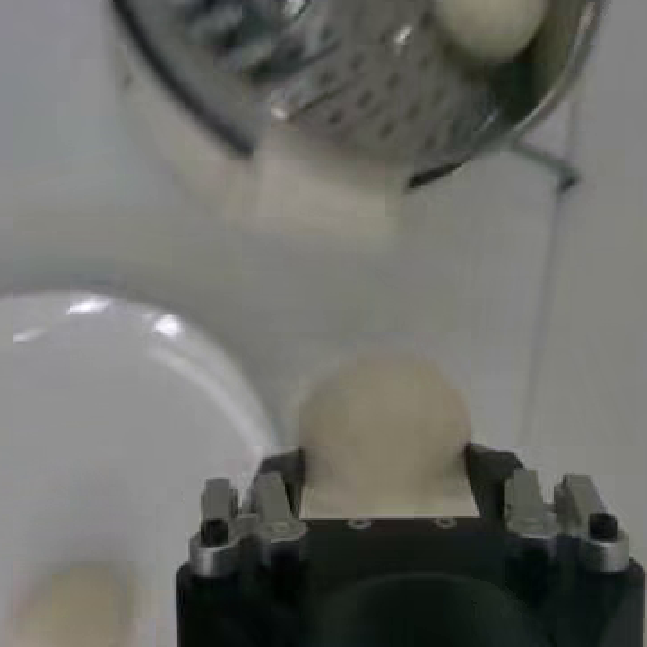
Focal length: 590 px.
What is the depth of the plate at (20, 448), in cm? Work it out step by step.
Actual size ~ 20.8 cm
Edges: (32, 296), (32, 586)
Size in pixels = 586 - 296 = 290 px
Depth = focal length * actual size / size in pixels = 590 * 20.8 / 290 = 42.3 cm
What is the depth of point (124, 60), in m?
0.452
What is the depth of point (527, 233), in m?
0.596
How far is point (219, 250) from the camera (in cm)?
47.9
